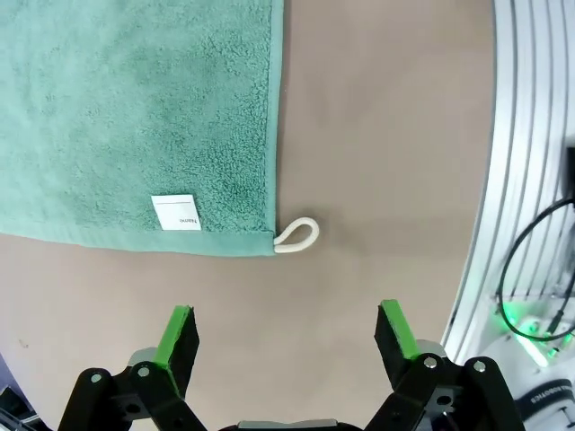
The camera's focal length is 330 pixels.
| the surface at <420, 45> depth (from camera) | 0.173 m. |
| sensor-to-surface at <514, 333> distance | 0.365 m. |
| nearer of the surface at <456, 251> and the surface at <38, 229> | The surface at <456, 251>. |
